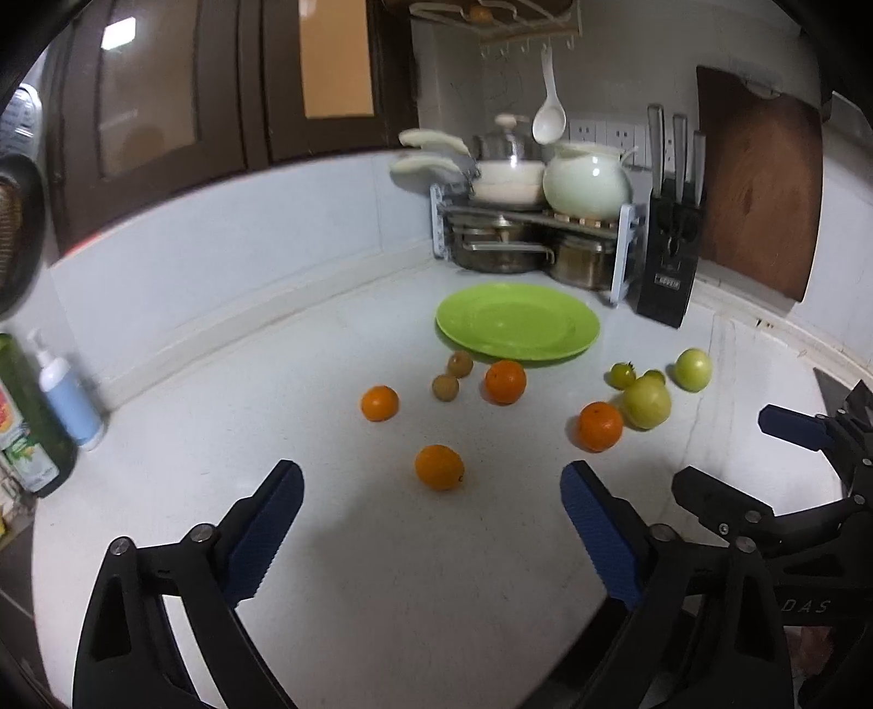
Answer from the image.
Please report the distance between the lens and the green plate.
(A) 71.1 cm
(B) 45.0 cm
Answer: (B) 45.0 cm
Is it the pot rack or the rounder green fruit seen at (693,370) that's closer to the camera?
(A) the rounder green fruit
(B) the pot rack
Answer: (A) the rounder green fruit
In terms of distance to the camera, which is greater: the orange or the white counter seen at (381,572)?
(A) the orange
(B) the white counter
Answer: (A) the orange
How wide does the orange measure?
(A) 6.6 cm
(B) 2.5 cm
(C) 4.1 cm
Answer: (C) 4.1 cm
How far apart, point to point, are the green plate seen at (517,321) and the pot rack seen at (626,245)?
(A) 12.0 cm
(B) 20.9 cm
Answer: (B) 20.9 cm
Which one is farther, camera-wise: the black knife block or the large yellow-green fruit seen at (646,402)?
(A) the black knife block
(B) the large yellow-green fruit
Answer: (A) the black knife block
